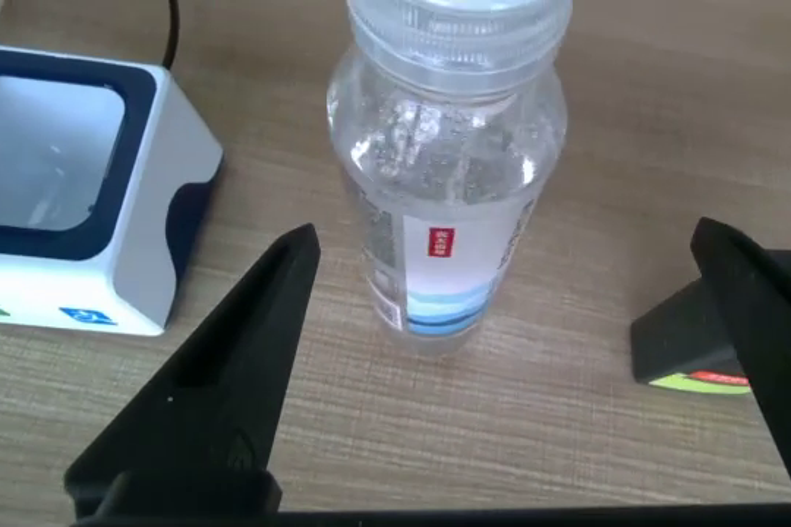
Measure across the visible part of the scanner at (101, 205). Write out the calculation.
Actual span ≈ 11.9 cm
Opposite edges: (92, 329), (113, 62)
Span in pixels = √((113 − 92)² + (329 − 62)²) = 268 px
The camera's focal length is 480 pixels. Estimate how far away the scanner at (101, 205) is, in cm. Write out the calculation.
Depth = focal length × actual span / span in pixels = 480 × 11.9 / 268 = 21.3 cm
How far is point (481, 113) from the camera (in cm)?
9.1
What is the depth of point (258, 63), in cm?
29.9
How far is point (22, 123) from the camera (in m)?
0.208
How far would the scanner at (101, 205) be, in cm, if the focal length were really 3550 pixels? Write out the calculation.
Depth = focal length × actual span / span in pixels = 3550 × 11.9 / 268 = 157.6 cm
